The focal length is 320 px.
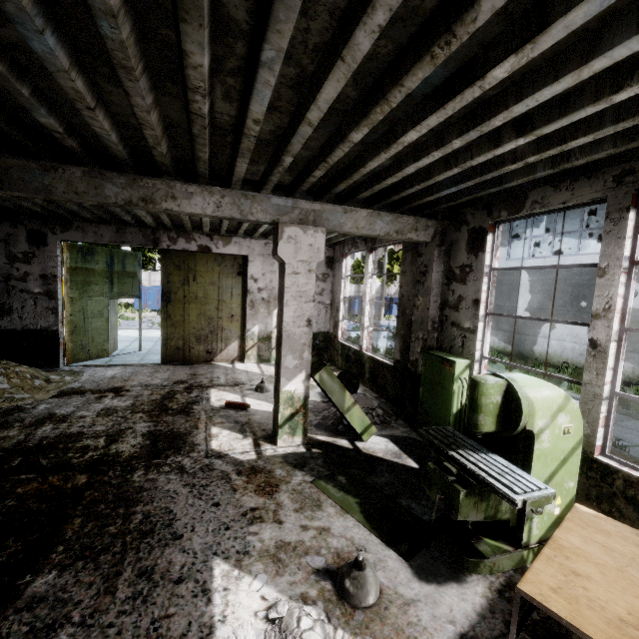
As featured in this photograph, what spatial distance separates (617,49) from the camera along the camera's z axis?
2.04 meters

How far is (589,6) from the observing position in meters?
1.76

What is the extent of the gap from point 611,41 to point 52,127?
5.10m

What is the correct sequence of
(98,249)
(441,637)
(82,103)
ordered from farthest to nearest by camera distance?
(98,249)
(82,103)
(441,637)

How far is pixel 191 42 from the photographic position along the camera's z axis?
2186 mm

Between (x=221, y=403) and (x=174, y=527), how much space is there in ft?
13.1

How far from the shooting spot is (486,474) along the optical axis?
127 inches

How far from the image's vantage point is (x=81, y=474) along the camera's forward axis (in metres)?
4.64

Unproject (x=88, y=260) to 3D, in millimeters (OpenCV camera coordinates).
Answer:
(-7573, -1947, 10469)

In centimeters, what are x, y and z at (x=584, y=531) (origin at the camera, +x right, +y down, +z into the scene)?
(242, 194, 292)

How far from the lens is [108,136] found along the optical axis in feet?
12.2

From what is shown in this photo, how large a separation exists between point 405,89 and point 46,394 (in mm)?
9484

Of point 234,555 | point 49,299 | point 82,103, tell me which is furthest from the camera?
point 49,299

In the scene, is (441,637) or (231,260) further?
(231,260)

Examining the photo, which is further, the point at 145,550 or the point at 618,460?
the point at 618,460

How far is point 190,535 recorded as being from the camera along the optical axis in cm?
364

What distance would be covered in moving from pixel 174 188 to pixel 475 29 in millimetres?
4211

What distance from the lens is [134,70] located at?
2514 mm

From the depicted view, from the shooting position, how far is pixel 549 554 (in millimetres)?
2629

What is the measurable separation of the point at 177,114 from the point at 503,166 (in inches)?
153

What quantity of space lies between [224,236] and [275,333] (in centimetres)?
387

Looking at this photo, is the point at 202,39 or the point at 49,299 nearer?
the point at 202,39

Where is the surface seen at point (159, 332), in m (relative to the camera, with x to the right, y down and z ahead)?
(-8.96, 0.75, 17.86)
